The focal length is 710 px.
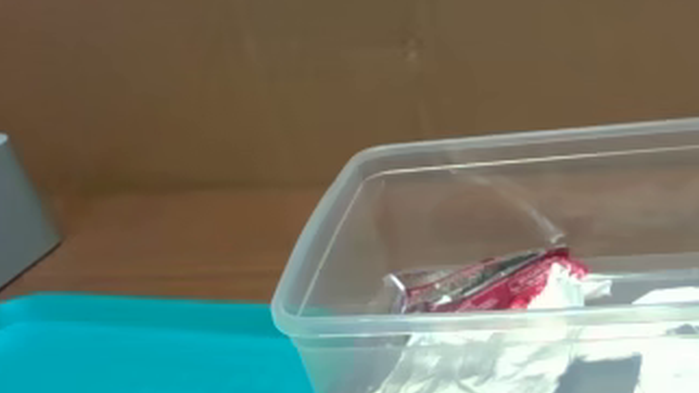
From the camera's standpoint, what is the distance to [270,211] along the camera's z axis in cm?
66.1

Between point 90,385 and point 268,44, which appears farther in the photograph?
point 268,44

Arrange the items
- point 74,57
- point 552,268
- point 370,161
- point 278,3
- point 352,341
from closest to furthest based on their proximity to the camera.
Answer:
point 352,341
point 552,268
point 370,161
point 278,3
point 74,57

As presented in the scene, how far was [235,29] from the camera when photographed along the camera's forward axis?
650 millimetres

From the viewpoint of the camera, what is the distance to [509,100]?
23.65 inches

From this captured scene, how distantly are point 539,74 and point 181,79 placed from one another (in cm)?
33.4

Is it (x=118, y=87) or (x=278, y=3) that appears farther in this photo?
(x=118, y=87)

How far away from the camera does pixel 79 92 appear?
0.736 meters

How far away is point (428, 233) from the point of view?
1.484ft

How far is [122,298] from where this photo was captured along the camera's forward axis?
0.525 meters

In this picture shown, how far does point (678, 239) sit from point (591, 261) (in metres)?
0.056

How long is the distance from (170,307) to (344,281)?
173mm

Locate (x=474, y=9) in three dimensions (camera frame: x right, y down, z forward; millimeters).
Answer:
(104, -154, 575)

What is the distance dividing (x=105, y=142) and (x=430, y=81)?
0.348 metres

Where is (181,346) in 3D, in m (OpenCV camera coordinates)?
(-0.108, 0.099, 0.483)

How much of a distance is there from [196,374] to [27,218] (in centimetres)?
28.6

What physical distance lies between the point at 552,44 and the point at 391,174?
22.4 centimetres

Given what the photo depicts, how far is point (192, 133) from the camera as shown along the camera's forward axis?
0.718m

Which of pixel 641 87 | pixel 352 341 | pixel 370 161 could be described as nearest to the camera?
pixel 352 341

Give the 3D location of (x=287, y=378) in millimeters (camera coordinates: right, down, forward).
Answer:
(-35, 108, 426)

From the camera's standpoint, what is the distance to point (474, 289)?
37.4cm

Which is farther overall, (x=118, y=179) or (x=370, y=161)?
(x=118, y=179)

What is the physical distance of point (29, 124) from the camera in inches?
30.50
